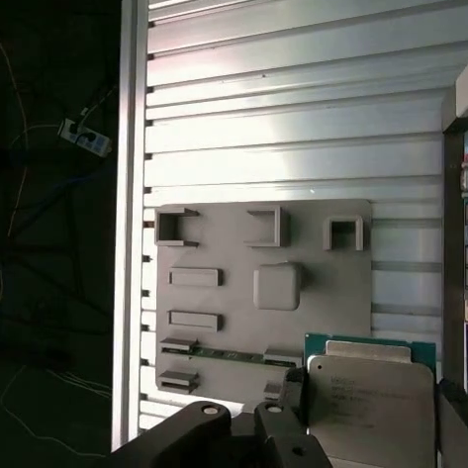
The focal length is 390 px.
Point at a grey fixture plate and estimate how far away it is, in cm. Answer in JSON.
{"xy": [260, 281], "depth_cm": 24.5}
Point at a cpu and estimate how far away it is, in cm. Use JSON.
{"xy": [370, 401], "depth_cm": 14.2}
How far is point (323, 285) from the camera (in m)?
0.341
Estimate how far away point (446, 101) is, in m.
0.302
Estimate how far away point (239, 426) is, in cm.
12.4
